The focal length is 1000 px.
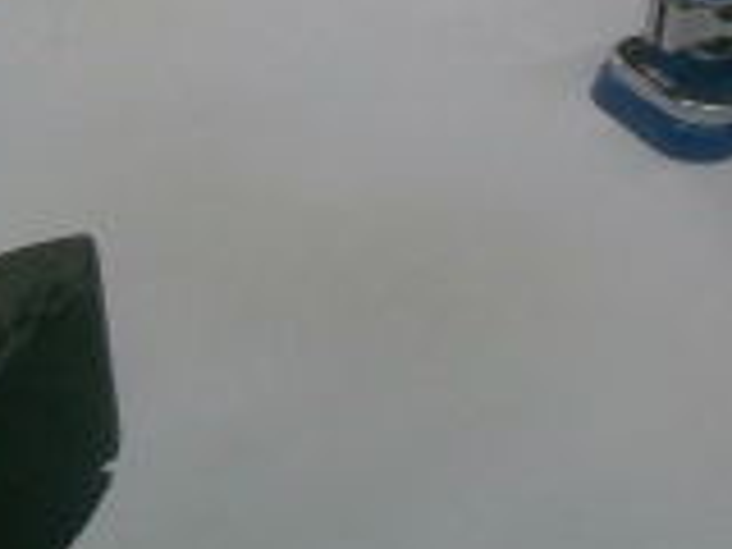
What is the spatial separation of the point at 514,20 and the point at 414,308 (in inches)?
6.56

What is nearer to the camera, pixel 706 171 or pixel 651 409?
pixel 651 409

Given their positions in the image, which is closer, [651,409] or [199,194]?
[651,409]

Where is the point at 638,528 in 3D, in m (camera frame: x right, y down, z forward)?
(0.053, 0.049, 0.191)

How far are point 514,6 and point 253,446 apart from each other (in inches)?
9.02

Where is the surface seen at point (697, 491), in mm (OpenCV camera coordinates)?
(67, 44, 197)

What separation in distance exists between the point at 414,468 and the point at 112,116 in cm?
17.0

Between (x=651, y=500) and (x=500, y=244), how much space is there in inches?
3.43

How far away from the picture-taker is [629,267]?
0.824ft

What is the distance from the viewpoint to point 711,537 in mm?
188

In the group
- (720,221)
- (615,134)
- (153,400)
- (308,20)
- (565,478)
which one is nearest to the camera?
(565,478)

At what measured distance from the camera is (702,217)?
0.27 meters

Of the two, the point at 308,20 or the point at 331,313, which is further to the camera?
the point at 308,20

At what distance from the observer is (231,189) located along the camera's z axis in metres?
0.29

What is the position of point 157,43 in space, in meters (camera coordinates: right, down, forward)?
(-0.073, -0.082, 0.358)

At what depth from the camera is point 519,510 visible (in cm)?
19.6

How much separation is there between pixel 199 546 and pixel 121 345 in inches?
2.42

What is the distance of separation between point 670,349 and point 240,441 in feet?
0.33

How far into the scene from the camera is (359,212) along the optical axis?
0.901 ft

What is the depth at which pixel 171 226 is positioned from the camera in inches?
10.74

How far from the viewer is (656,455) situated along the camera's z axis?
8.03 inches

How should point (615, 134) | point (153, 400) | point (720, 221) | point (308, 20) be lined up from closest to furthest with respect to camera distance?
point (153, 400) < point (720, 221) < point (615, 134) < point (308, 20)

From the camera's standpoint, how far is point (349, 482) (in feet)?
0.67
